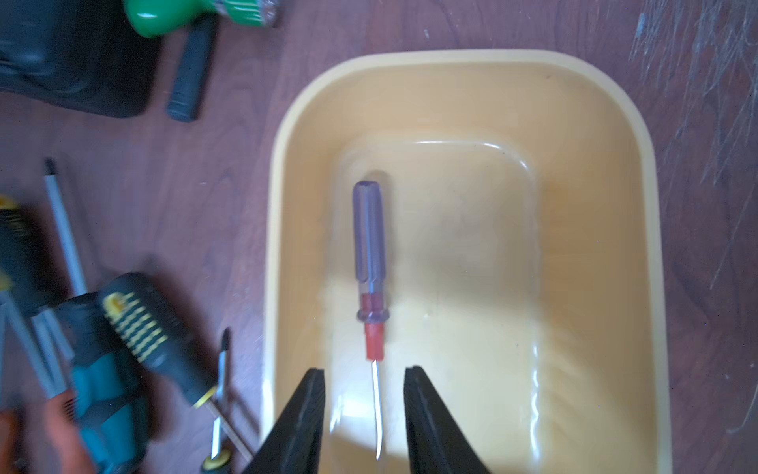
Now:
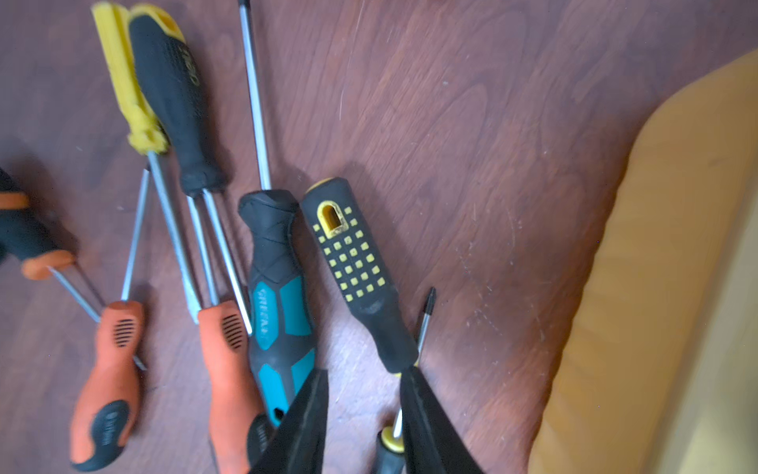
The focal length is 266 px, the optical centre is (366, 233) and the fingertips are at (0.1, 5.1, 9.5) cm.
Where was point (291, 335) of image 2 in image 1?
[104, 399]
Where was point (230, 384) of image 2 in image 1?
[73, 453]
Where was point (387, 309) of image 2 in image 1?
[170, 358]
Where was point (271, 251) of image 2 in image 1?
[84, 341]
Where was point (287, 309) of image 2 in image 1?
[99, 381]
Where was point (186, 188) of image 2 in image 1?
[28, 310]
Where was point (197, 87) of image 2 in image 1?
[25, 237]
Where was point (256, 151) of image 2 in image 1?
[71, 269]
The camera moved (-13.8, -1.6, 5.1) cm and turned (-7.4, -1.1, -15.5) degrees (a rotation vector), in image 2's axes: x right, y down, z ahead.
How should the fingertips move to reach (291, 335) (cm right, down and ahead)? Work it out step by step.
Match in image 1: (104, 399)
Lens distortion: small
With the camera's turn undone = (104, 399) rotated by (7.4, 1.1, 15.5) degrees = (99, 284)
Shift in x = 99 - 291 = -192 px
Pixels from centre = 99 - 366 = -267 px
Depth = (focal length * move right - pixels from centre * move ahead) / shift = (266 * (-13.8) - (-267) * 5.1) / (-192) = (-3670.8 - (-1361.7)) / (-192) = -2309.1 / (-192) = 12.0 cm
Right of the camera ~ -3.4 cm
Down from the camera ~ 4.3 cm
Offset = (right, down, depth) - fingertips = (-3.4, 4.3, 12.0) - (0.1, 5.1, 9.5) = (-3.5, -0.8, 2.5) cm
If I closed now, would that point be between the fingertips? no
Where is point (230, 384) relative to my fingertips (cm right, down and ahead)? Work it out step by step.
Match in image 1: (73, 453)
Lens distortion: small
With the camera's turn undone = (73, 453) rotated by (7.4, 1.1, 15.5) degrees = (65, 323)
Shift in x = 65 - 230 = -165 px
Pixels from centre = 65 - 366 = -301 px
Depth = (focal length * move right - pixels from centre * move ahead) / shift = (266 * (-13.8) - (-301) * 5.1) / (-165) = (-3670.8 - (-1535.1)) / (-165) = -2135.7 / (-165) = 12.9 cm
Right of the camera ~ -6.6 cm
Down from the camera ~ 6.9 cm
Offset = (right, down, depth) - fingertips = (-6.6, 6.9, 12.9) - (0.1, 5.1, 9.5) = (-6.7, 1.8, 3.4) cm
If I closed now, would that point be between the fingertips? no
